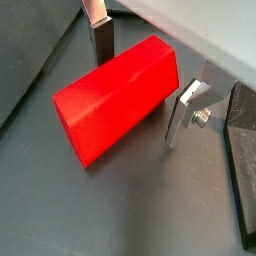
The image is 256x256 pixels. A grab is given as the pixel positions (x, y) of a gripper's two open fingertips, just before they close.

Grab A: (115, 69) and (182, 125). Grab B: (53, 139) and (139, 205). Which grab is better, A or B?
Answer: A

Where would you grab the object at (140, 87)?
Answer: [[58, 112], [135, 165]]

